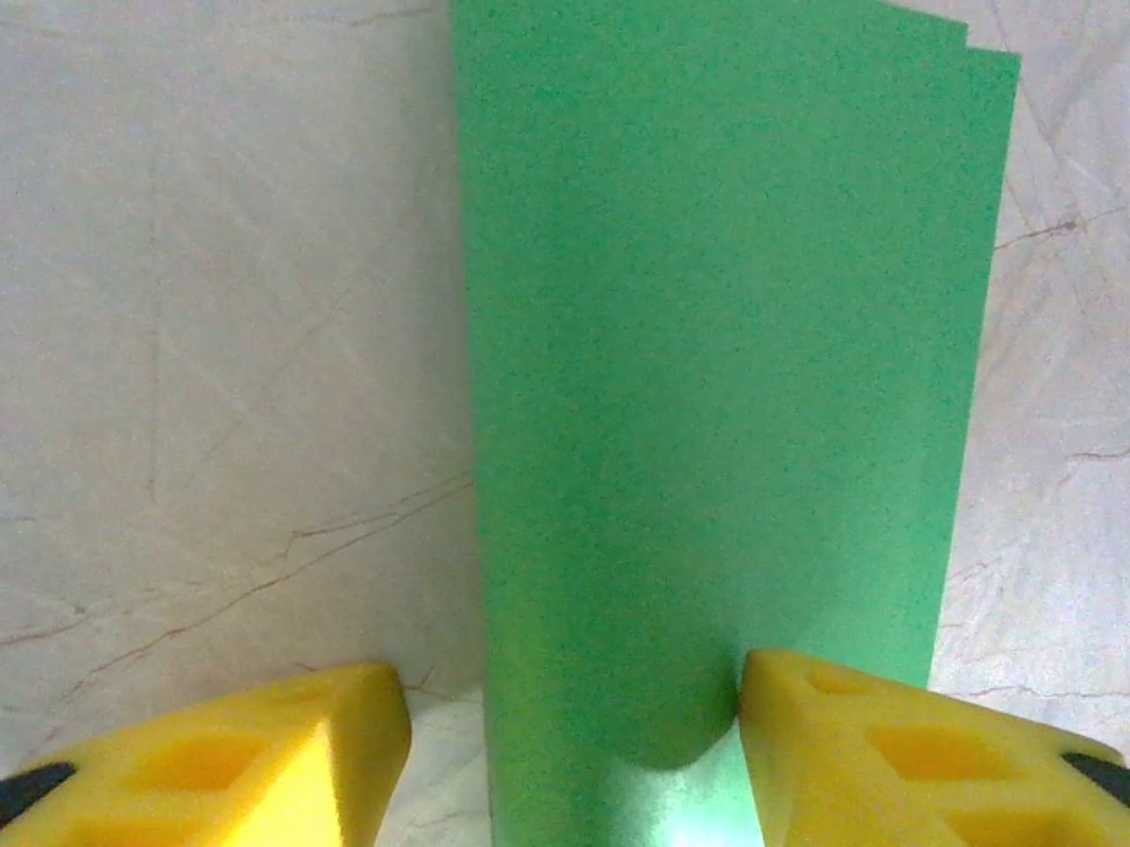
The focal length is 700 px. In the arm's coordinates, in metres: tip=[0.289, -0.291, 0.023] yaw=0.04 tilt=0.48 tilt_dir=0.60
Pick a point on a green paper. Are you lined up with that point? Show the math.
Green paper: pixel (731, 202)
Going straight down, the gripper lands at: (560, 688)
Error right in the picture: about 0.025 m
Error up in the picture: about 0.063 m
Picture right, in the arm's axes = (cos(yaw), sin(yaw)) = (cos(0.04), sin(0.04)) = (0.999, 0.040)
Picture up, in the arm's axes = (-sin(yaw), cos(yaw)) = (-0.040, 0.999)
Move = error right * picture right + error up * picture up = 0.025 * (0.999, 0.040) + 0.063 * (-0.040, 0.999) = (0.022, 0.064) m
Target = tip + move = (0.289, -0.291) + (0.022, 0.064) = (0.311, -0.227) m
Length of the move = sqrt(0.022^2 + 0.064^2) = 0.068 m
Lined up (within 0.02 m)? 0.068 >= 0.02, so no
